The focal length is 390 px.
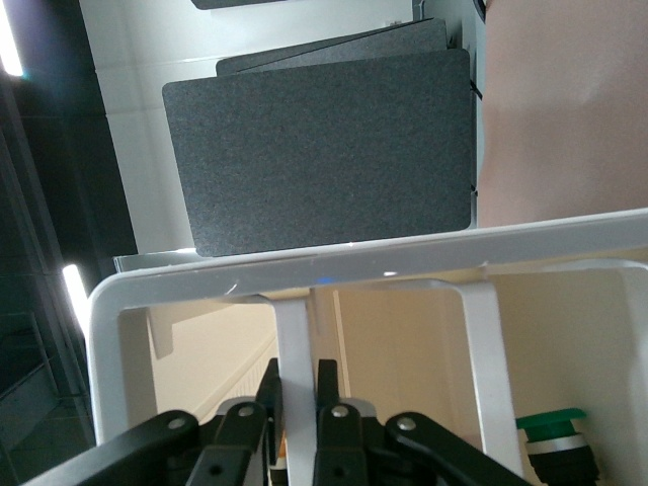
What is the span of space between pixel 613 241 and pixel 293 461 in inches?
5.21

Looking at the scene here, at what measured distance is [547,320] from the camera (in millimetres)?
216

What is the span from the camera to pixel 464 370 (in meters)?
0.148

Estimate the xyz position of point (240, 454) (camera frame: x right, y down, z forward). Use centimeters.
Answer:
(-2.0, 4.8, 9.0)

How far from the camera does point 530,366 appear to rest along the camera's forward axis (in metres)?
0.219

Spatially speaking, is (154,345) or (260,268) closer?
(260,268)

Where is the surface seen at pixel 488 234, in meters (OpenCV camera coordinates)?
(0.054, -0.004, 0.130)

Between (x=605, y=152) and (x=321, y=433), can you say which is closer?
(x=321, y=433)

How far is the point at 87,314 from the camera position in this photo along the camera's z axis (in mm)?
136

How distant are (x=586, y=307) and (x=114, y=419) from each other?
20.6cm

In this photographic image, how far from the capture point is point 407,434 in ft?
0.347

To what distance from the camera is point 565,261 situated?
142mm

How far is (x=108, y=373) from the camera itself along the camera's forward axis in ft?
0.442

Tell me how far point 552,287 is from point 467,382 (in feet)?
0.320

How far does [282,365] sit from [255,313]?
14.1cm

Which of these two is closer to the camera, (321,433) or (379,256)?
(321,433)

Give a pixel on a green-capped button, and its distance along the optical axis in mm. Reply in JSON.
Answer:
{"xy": [552, 424], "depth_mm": 198}

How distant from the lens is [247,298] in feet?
0.456
